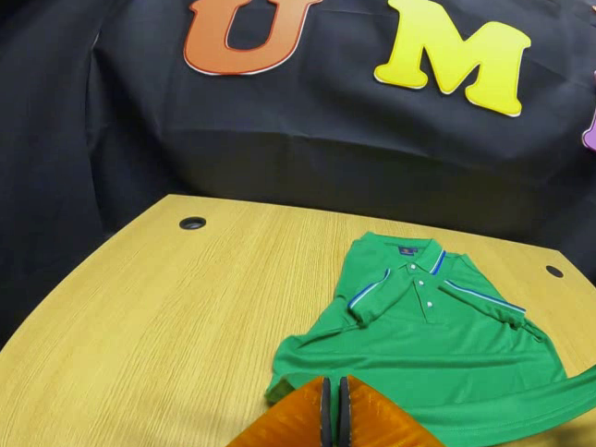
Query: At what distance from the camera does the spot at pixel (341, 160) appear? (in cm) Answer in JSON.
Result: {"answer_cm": 59}
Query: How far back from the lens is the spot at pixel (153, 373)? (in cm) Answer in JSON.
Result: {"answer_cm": 23}
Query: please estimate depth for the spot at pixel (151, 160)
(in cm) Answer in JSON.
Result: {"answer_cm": 65}
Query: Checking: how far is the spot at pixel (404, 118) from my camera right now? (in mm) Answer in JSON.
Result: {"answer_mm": 532}
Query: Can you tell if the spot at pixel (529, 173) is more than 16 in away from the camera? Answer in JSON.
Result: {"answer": true}
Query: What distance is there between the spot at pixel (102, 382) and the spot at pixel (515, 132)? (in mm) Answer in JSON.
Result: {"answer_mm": 832}
